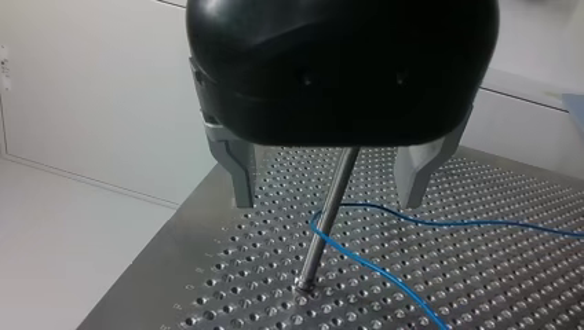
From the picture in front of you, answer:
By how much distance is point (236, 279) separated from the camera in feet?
1.084

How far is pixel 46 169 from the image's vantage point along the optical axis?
1.521 meters

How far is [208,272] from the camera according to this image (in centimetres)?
33.0

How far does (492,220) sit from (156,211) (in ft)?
3.971

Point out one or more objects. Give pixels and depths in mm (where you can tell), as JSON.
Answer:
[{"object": "upright post", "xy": [329, 211], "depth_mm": 303}, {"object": "slack blue cable", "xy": [379, 271]}]

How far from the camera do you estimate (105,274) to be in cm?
119.3

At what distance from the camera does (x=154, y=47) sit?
1.240 m

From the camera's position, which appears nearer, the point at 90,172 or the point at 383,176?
the point at 383,176

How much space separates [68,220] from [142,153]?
1.020 ft

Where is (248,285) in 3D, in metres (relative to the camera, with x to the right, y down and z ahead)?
(-0.038, 0.085, 0.330)

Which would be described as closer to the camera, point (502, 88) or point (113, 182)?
point (502, 88)

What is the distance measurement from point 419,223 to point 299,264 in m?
0.176

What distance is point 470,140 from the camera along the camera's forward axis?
1.200 meters

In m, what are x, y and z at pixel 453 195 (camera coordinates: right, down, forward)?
(0.211, 0.024, 0.564)

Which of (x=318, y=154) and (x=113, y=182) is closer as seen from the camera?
(x=318, y=154)

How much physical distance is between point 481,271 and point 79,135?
4.564 feet

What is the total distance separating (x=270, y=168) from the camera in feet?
1.669

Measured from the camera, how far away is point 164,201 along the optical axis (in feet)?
4.897
